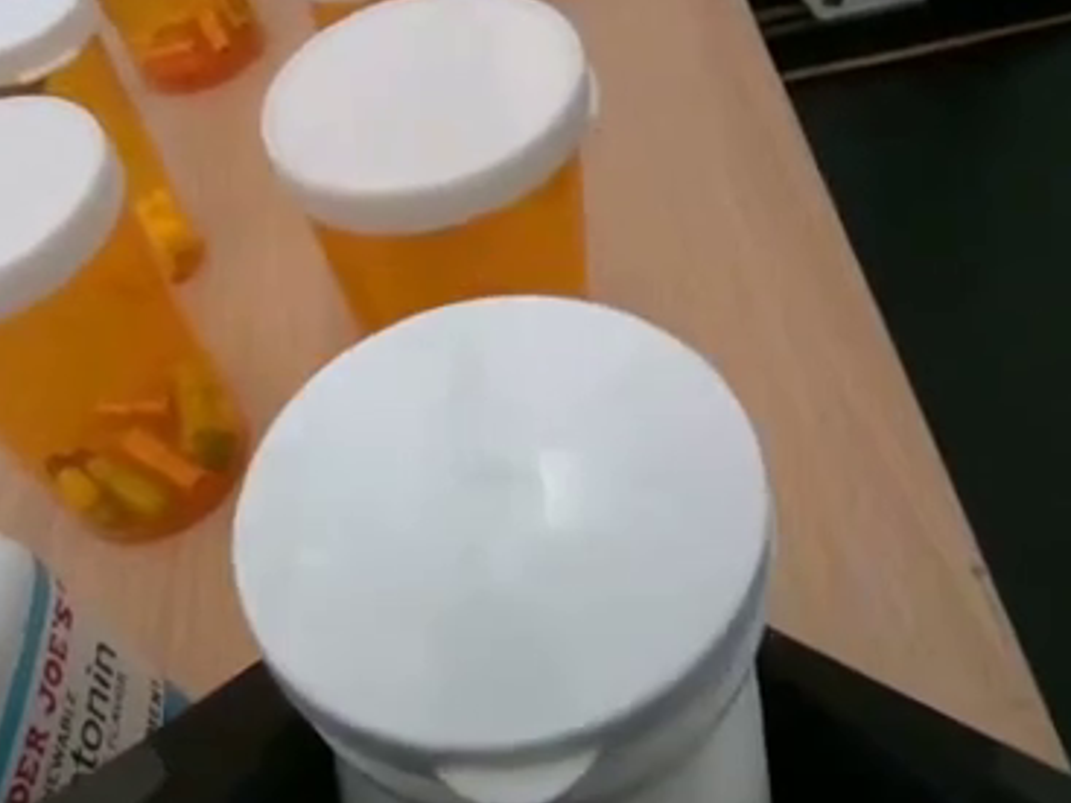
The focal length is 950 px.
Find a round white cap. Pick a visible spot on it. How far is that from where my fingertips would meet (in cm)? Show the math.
Where the fingertips would meet: at (538, 680), depth ≈ 11.0 cm
Round white cap: at (506, 503), depth ≈ 6.9 cm
Forward = object depth - fingertip depth = 6.9 - 11.0 = -4.1 cm
Right of the fingertips ≈ -0.6 cm
Down from the fingertips ≈ -2.0 cm
Distance = √(forward² + right² + down²) = √((-4.1)² + (-0.6)² + (-2.0)²) = 4.6 cm
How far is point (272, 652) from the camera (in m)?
0.066
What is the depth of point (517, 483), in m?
0.070
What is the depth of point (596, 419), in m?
0.072
